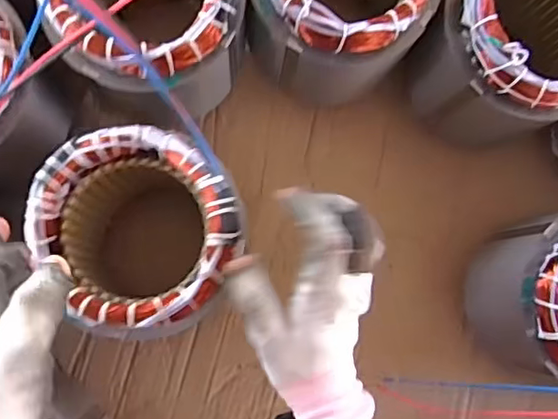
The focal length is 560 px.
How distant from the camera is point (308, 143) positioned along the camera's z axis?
0.570m

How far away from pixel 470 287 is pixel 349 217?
0.270 meters

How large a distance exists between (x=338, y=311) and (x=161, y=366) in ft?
0.815

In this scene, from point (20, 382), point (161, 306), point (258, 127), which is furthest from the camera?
point (258, 127)

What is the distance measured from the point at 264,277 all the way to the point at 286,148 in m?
0.256

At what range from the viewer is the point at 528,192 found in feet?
1.900

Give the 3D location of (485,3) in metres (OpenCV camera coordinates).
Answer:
(0.155, -0.154, 0.429)

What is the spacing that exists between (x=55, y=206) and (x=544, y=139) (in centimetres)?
47.1

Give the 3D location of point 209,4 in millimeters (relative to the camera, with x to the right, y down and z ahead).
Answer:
(-49, -146, 408)

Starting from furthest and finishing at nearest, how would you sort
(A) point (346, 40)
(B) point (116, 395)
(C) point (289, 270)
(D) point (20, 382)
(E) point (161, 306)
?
1. (B) point (116, 395)
2. (A) point (346, 40)
3. (E) point (161, 306)
4. (C) point (289, 270)
5. (D) point (20, 382)

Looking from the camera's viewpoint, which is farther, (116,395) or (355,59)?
(116,395)

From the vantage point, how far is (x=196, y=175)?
1.280 ft

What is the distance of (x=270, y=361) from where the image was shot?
1.139 feet

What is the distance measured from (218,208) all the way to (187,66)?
0.120 m

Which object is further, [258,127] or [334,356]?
[258,127]

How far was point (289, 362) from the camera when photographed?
343 mm

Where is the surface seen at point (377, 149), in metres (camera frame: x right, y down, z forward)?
(0.101, -0.060, 0.581)

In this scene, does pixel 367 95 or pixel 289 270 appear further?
pixel 367 95

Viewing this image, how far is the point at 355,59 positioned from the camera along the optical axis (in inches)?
18.08

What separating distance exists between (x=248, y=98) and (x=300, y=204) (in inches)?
10.15

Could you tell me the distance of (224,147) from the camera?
560 millimetres

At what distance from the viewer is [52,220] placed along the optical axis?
39.3 cm

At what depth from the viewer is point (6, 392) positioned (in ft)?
0.776
